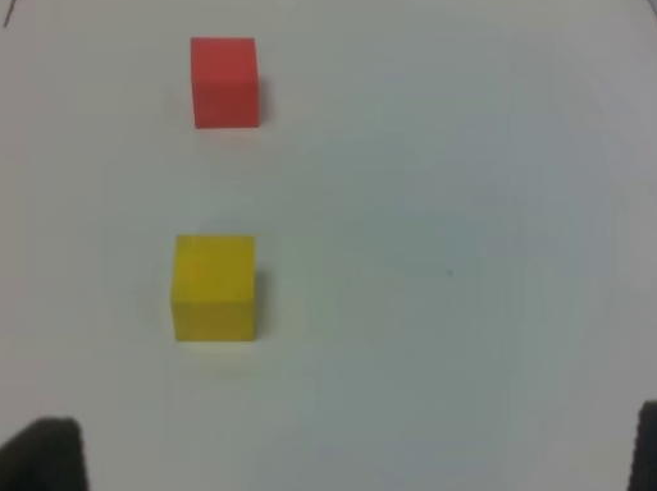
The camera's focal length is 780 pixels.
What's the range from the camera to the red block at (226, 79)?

19 in

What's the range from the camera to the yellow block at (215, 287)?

15 in

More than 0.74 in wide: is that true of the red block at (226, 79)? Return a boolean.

true

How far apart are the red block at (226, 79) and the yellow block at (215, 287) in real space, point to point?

6 in

